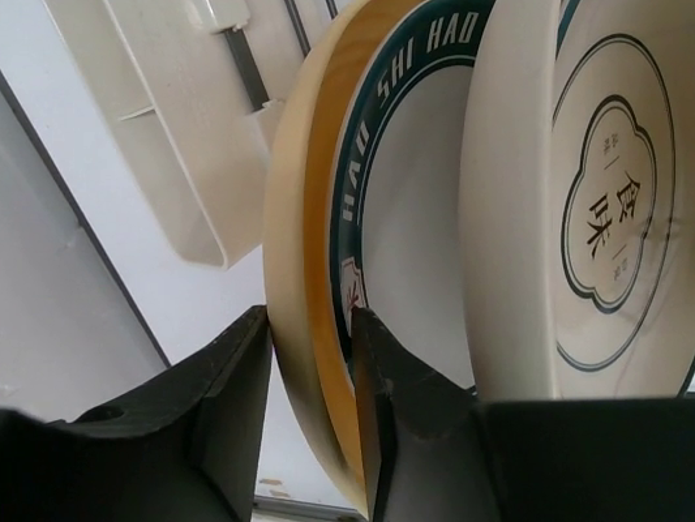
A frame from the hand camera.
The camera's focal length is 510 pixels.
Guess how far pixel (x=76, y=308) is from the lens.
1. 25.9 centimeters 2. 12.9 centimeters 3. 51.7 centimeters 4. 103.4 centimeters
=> 3
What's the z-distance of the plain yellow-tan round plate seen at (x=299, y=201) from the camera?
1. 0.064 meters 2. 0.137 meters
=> 2
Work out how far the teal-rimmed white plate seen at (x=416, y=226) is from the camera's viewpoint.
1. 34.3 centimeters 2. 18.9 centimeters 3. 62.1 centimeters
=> 2
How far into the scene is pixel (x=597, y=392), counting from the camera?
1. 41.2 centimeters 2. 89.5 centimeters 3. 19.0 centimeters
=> 3
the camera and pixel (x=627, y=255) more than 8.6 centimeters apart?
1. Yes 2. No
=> 1
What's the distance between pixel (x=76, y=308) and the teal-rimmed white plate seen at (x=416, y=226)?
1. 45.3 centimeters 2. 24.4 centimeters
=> 1
